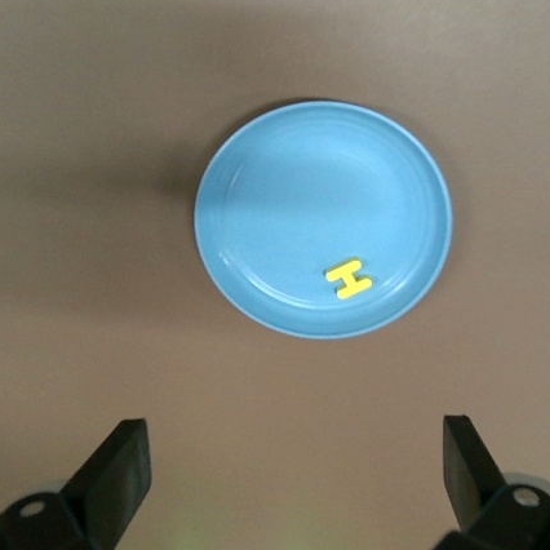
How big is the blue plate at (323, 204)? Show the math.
Actual size ≈ 19.6 cm
Opposite edges: (195, 219), (451, 219)
Size in the image = 451 − 195 = 256 px
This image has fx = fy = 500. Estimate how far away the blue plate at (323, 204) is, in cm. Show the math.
Depth = focal length × actual size ÷ size in the image = 500 × 19.6 ÷ 256 = 38.3 cm
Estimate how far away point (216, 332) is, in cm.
45.6
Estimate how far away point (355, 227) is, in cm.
40.5
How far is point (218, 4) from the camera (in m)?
0.343
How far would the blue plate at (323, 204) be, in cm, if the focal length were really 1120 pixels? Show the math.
Depth = focal length × actual size ÷ size in the image = 1120 × 19.6 ÷ 256 = 85.8 cm
